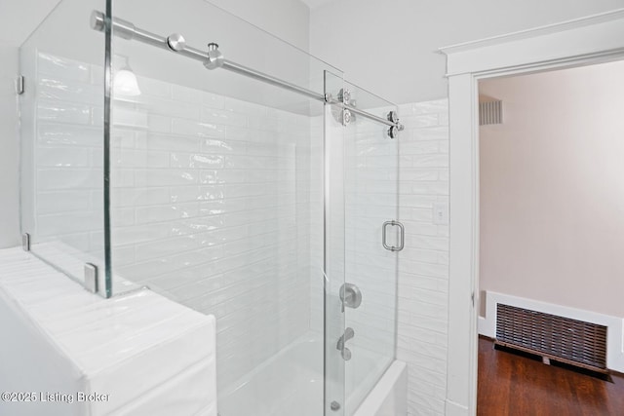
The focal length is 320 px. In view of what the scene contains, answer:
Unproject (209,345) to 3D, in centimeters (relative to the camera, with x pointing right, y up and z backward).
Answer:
(-18, -24, -57)

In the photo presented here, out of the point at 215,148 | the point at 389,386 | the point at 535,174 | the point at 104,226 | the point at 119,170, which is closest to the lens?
the point at 104,226

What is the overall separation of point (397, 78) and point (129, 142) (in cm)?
155

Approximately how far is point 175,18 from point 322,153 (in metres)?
0.87

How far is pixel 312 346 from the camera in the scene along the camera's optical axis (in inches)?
71.6

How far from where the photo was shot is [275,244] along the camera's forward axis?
179cm

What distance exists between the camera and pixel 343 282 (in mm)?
1618

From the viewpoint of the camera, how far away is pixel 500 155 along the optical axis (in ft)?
10.5

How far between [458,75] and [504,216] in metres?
1.93

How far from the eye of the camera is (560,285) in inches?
112

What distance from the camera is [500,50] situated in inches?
65.0

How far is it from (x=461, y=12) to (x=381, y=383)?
2.09 m

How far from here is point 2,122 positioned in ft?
3.40

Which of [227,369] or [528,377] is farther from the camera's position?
[528,377]

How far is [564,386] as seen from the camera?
2.40m

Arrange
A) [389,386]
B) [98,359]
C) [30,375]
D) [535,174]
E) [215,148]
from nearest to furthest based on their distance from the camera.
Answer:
[98,359], [30,375], [215,148], [389,386], [535,174]

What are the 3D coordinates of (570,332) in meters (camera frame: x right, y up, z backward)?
(2.18, -1.05, -2.73)

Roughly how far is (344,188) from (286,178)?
35 centimetres

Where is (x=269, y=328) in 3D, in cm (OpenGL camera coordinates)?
(-23, -66, -177)

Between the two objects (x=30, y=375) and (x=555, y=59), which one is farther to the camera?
(x=555, y=59)

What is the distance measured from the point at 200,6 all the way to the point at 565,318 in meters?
3.51

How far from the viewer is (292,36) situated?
7.23 ft
